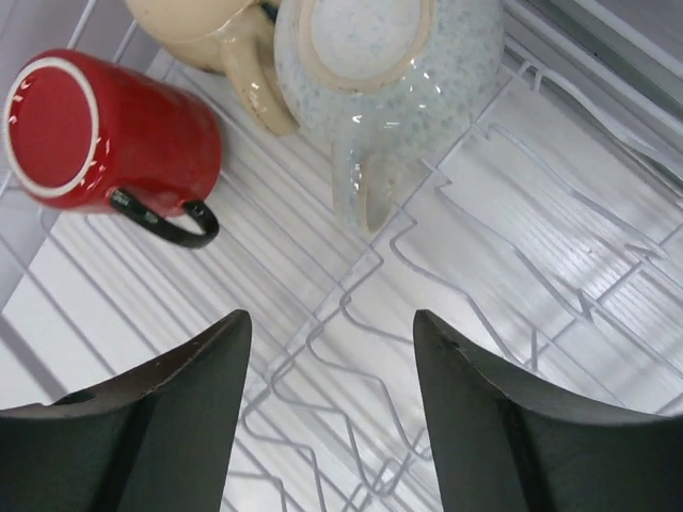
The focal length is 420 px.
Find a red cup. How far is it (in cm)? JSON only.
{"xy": [102, 139], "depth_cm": 20.2}
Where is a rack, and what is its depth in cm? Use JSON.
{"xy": [568, 290], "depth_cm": 24.1}
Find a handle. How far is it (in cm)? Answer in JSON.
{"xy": [122, 200], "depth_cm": 21.8}
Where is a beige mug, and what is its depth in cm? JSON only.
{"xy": [217, 36], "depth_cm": 19.1}
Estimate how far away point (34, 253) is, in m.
0.378
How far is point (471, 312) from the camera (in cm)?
26.1
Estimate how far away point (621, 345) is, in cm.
23.5
